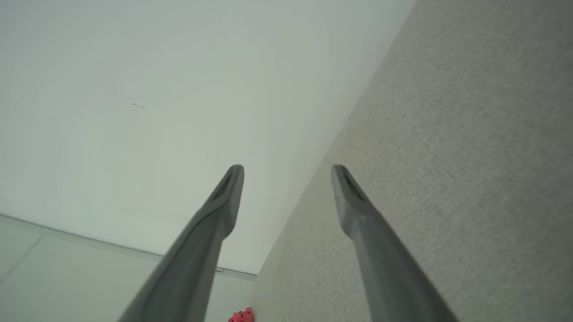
- is point x=519, y=296 further away than 6.3 centimetres from cam
A) No
B) Yes
- B)
- What's the distance to point x=425, y=210 from the camera position?
A) 19 centimetres
B) 10 centimetres
- A)
- Estimate the distance from the camera to point x=44, y=84.
A) 119 centimetres
B) 239 centimetres
C) 59 centimetres
- C)
- distance camera point x=215, y=298
A) 47 centimetres
B) 98 centimetres
C) 33 centimetres
D) 68 centimetres
- B)
